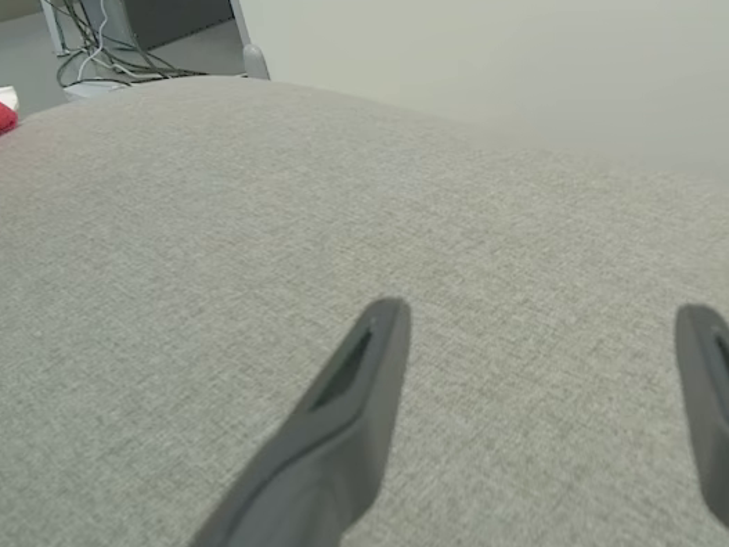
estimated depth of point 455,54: 741 millimeters
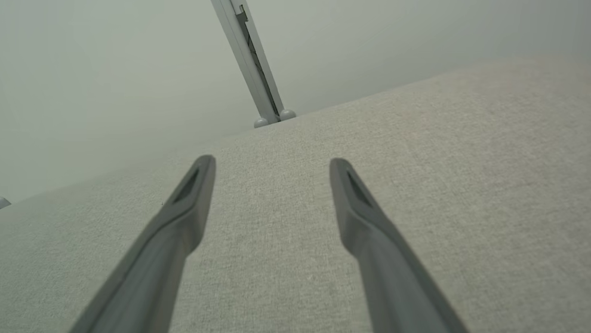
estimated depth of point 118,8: 567 millimeters
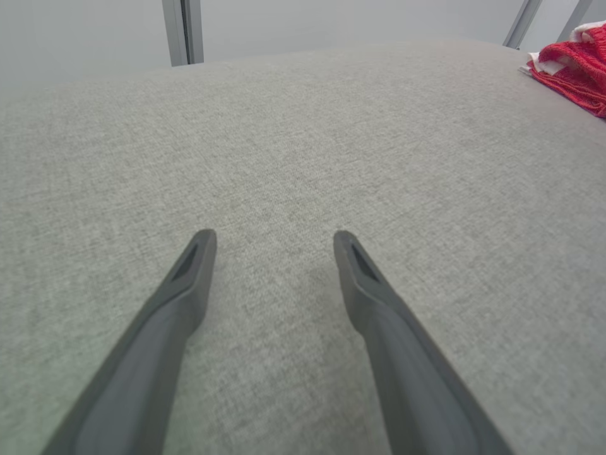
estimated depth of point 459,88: 258 millimeters
